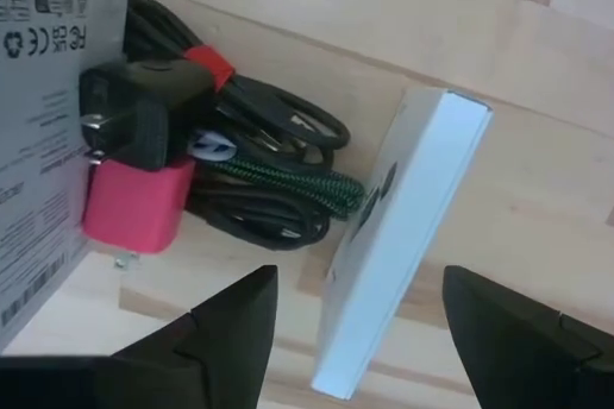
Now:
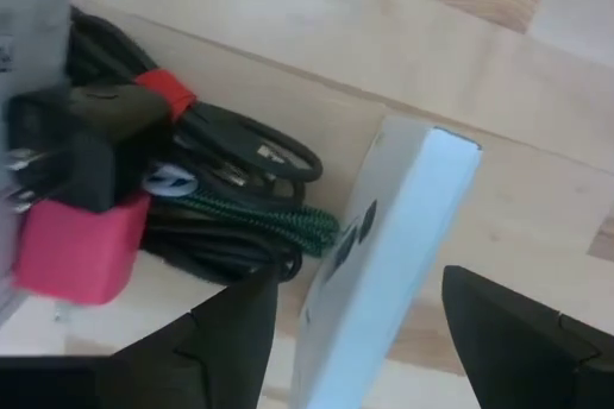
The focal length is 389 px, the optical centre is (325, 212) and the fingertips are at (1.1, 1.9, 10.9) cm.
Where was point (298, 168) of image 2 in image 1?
[326, 136]
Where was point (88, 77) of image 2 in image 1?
[143, 53]
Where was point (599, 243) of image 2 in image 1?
out of view
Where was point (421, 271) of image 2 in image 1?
[430, 232]
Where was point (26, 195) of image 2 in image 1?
[97, 153]
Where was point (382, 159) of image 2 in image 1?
[403, 127]
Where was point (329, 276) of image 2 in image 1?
[352, 237]
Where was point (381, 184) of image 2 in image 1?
[400, 150]
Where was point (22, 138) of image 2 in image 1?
[92, 105]
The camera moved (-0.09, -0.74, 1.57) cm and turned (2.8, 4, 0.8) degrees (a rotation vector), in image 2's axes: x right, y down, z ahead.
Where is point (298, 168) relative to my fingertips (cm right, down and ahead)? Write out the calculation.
Same point in image 1: (326, 136)
Lens distortion: small
With the camera's turn undone = (326, 136) rotated by (-2.8, -4, -0.8) degrees = (298, 156)
Shift in y = 156 - 168 = -12 px
Pixels from centre = 156 - 212 = -56 px
Depth = (focal length * move down - pixels from centre * move ahead) / shift = (389 * (-0.74) - (-56) * 1.57) / (-12) = (-287.86 - (-87.92)) / (-12) = -199.94 / (-12) = 16.7 cm
Right of the camera = (x - centre x) * depth / focal length = (298 - 325) * 16.7 / 389 = -1.2 cm
Down from the camera = (y - centre y) * depth / focal length = (168 - 212) * 16.7 / 389 = -1.9 cm
From the fingertips = (right, down, depth) - fingertips = (-1.2, -1.9, 16.7) - (1.1, 1.9, 10.9) = (-2.3, -3.8, 5.8) cm
Between the fingers? no
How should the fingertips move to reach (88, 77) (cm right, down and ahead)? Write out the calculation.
Same point in image 1: (143, 53)
Lens distortion: small
With the camera's turn undone = (143, 53) rotated by (-2.8, -4, -0.8) degrees = (110, 72)
Shift in x = 110 - 88 = 22 px
Pixels from centre = 110 - 325 = -215 px
Depth = (focal length * move right - pixels from centre * move ahead) / shift = (389 * (-0.09) - (-215) * 1.57) / 22 = (-35.01 - (-337.55)) / 22 = 302.54 / 22 = 13.8 cm
Right of the camera = (x - centre x) * depth / focal length = (88 - 325) * 13.8 / 389 = -8.4 cm
Down from the camera = (y - centre y) * depth / focal length = (77 - 212) * 13.8 / 389 = -4.8 cm
From the fingertips = (right, down, depth) - fingertips = (-8.4, -4.8, 13.8) - (1.1, 1.9, 10.9) = (-9.5, -6.7, 2.9) cm
Between the fingers? no
